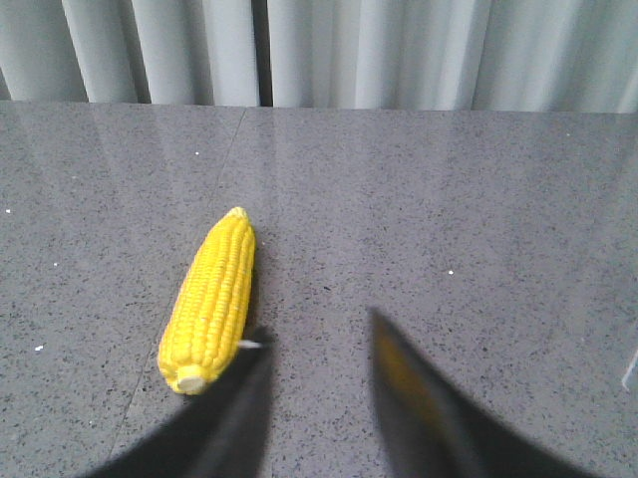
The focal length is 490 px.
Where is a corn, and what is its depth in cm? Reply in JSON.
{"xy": [204, 329], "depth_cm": 30.1}
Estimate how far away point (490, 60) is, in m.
0.67
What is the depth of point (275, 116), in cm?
65.7
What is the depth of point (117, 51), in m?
0.67
